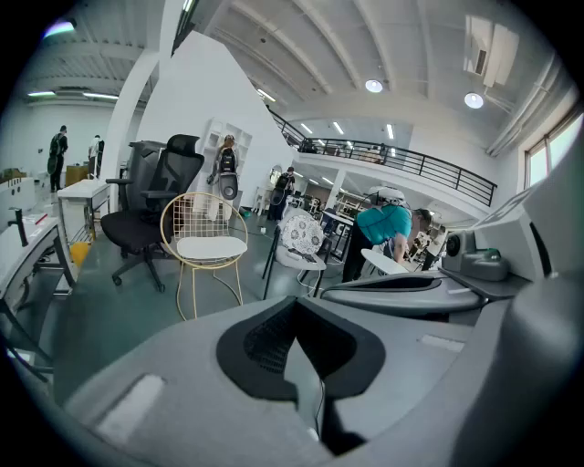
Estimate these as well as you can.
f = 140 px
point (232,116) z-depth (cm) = 227.7
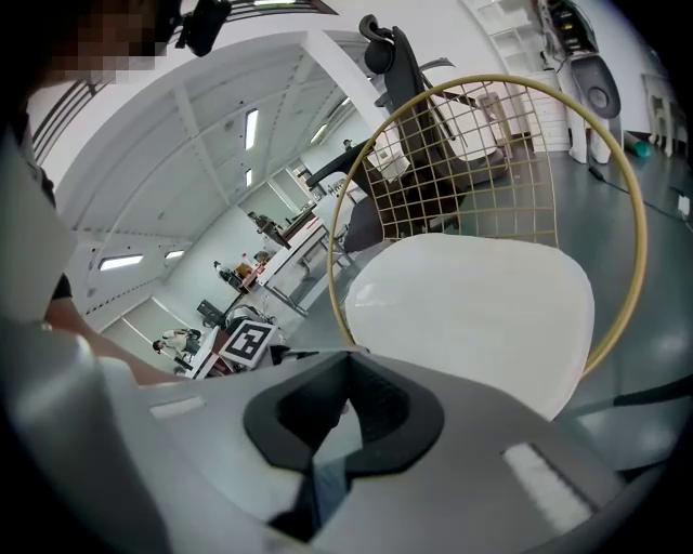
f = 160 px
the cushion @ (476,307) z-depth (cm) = 17.6
